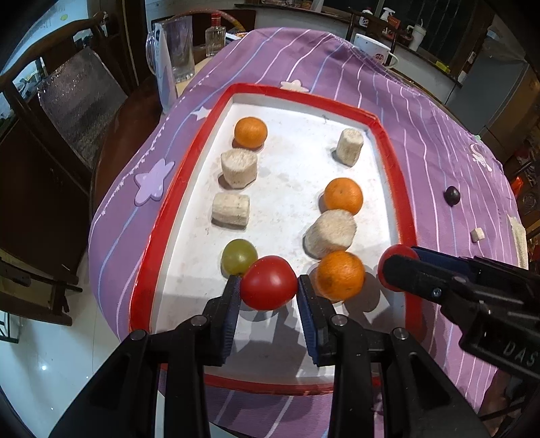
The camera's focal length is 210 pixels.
Input: From this photo, how wide is the tomato at (269, 283)?
Output: 3.3 cm
Input: Measure how far the purple striped cloth at (437, 154) and the tomato at (269, 283) are from each other.
Output: 38.7 cm
Input: Need the farther of the tray at (269, 359) and the purple striped cloth at (437, 154) from the camera.
Output: The purple striped cloth
